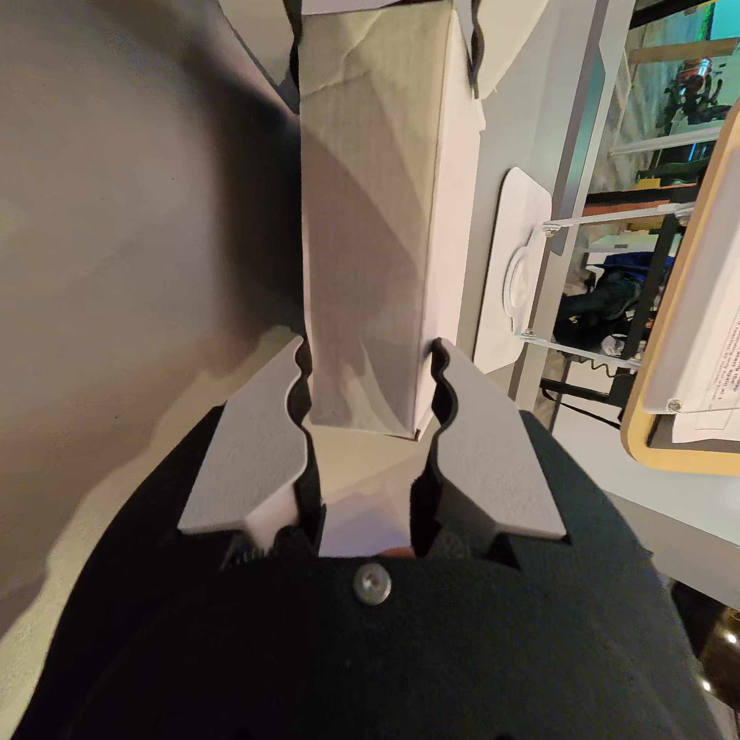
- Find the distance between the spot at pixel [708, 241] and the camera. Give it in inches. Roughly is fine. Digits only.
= 10
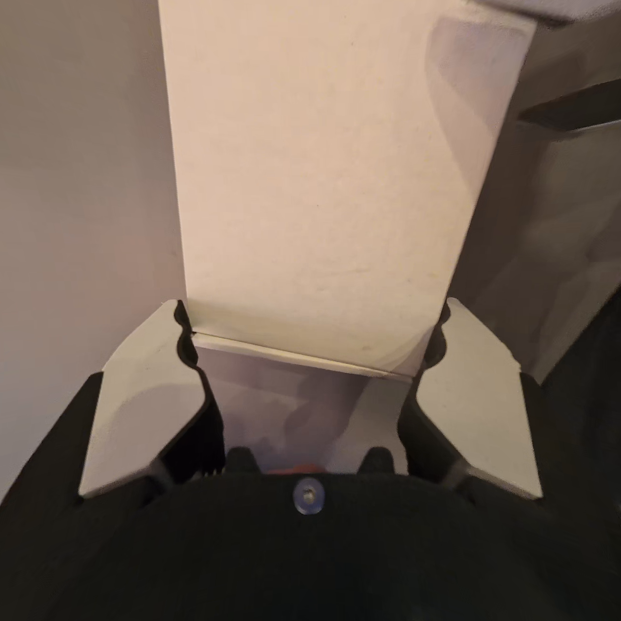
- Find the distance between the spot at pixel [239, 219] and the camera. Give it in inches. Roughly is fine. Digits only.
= 4
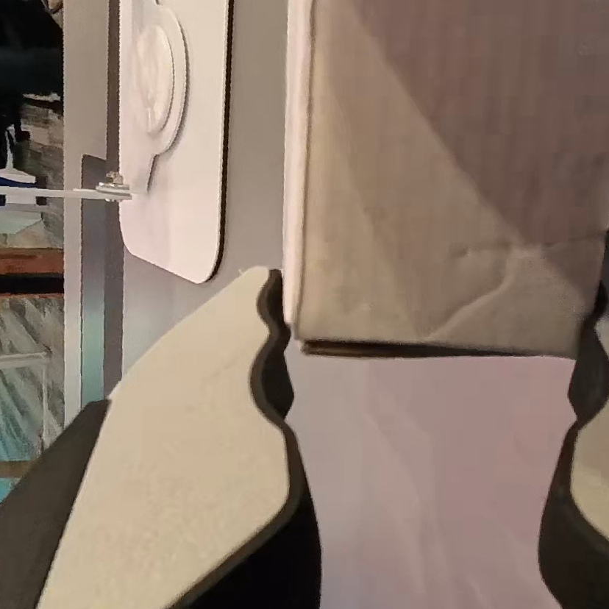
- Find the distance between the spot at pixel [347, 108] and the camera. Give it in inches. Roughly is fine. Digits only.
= 4
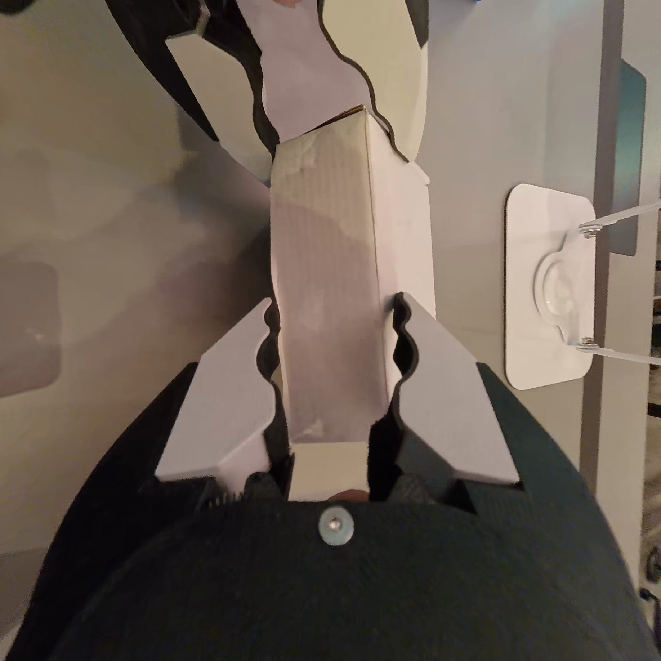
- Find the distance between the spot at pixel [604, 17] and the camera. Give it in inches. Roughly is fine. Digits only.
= 14
